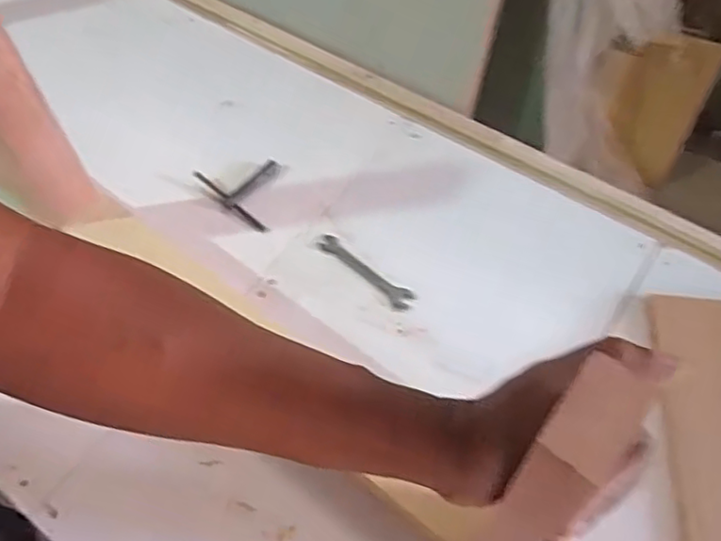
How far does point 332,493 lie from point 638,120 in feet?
5.172

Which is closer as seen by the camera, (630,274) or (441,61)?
(630,274)

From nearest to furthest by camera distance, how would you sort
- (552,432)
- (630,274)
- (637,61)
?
(552,432) < (630,274) < (637,61)

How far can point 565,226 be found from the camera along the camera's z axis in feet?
2.138

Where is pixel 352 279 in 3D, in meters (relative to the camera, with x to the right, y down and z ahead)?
(-0.007, 0.009, 0.624)

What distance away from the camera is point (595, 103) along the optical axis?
1.769 m

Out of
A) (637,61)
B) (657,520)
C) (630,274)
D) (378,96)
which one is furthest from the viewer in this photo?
(637,61)

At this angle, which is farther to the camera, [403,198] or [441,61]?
[441,61]

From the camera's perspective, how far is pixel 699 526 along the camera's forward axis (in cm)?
49.3

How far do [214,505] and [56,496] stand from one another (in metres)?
0.130

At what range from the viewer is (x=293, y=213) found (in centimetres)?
66.7

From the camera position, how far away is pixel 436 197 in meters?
0.680

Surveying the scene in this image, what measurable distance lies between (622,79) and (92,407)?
1.697 m

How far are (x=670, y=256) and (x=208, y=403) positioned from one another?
1.683ft

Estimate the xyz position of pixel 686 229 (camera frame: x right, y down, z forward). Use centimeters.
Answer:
(33.8, -4.2, 65.3)

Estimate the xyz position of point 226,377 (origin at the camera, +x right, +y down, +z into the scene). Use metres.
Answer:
(-0.064, 0.051, 0.303)

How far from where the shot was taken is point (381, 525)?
49.2 centimetres

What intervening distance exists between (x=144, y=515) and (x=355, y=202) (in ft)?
1.182

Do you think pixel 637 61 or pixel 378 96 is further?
pixel 637 61

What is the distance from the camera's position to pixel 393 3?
1860mm

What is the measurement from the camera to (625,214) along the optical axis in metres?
0.668

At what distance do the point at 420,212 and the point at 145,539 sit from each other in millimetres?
399

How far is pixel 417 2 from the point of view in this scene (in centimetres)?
180.0
